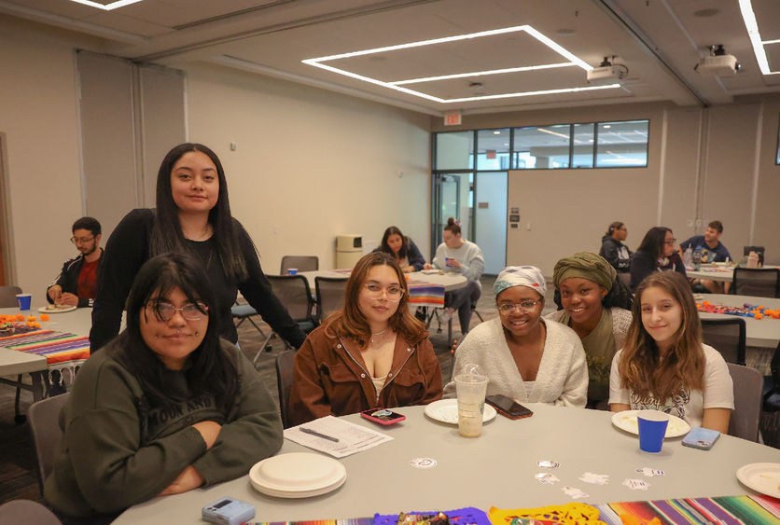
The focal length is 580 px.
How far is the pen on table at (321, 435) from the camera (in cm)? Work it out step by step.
Edges: (299, 428), (339, 441)
True span: about 13.0 cm
Span in pixels = sqrt((339 - 299)^2 + (441 - 428)^2) = 42 px
Depth = focal length * true span / span in pixels = 580 * 13.0 / 42 = 179.5 cm
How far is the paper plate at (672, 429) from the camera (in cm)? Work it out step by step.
Edges: (610, 419), (691, 427)
True span: about 25.7 cm
Span in pixels = sqrt((691 - 610)^2 + (427 - 419)^2) = 81 px
Depth = focal length * true span / span in pixels = 580 * 25.7 / 81 = 184.0 cm
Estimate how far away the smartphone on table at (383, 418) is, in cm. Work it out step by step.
Edges: (360, 415), (406, 417)
True span: about 14.9 cm
Span in pixels = sqrt((406 - 360)^2 + (417 - 415)^2) = 46 px
Depth = focal length * true span / span in pixels = 580 * 14.9 / 46 = 187.9 cm
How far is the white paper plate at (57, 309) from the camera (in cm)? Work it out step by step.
Edges: (37, 308), (77, 308)
True span: about 26.3 cm
Span in pixels = 77 - 37 = 40 px
Depth = focal length * true span / span in pixels = 580 * 26.3 / 40 = 381.4 cm
